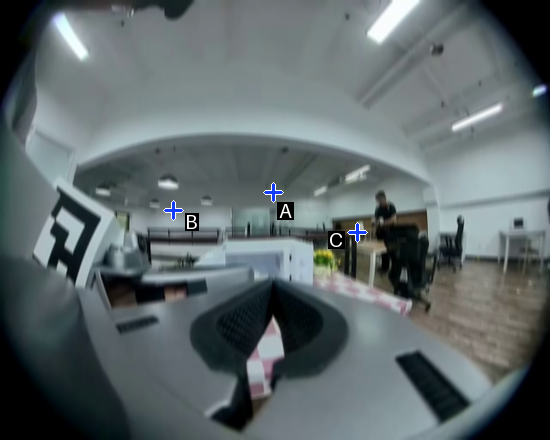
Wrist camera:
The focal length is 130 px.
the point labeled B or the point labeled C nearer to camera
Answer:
The point labeled C.
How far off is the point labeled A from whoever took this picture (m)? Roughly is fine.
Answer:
Approximately 5.6 m.
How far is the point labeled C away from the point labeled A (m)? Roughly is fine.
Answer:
Approximately 4.4 m.
